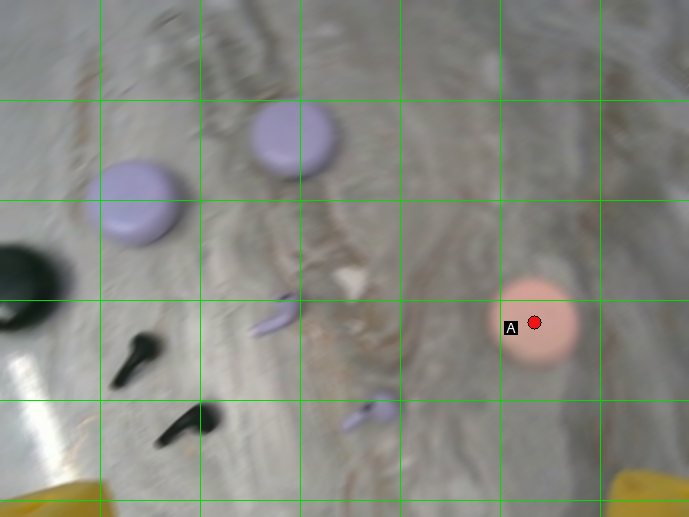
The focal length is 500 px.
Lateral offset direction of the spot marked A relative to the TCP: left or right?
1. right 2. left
1. right

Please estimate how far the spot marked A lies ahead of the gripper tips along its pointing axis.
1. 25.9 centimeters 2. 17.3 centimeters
2. 17.3 centimeters

